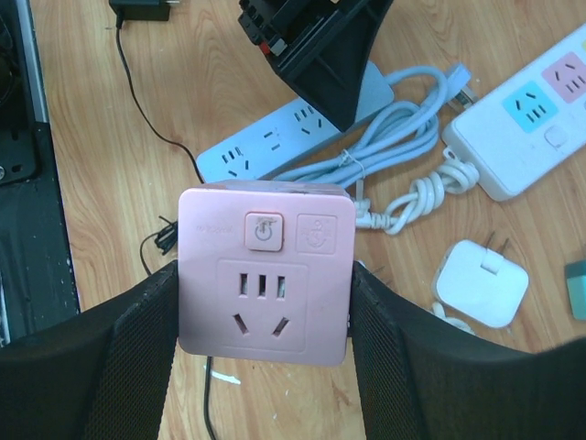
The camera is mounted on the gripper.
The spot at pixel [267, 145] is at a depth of 32.8 cm.
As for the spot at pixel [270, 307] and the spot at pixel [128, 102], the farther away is the spot at pixel [128, 102].
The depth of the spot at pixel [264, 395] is 32.7 cm.
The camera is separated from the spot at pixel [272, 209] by 12.6 cm.
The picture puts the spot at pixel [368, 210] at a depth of 32.7 cm.
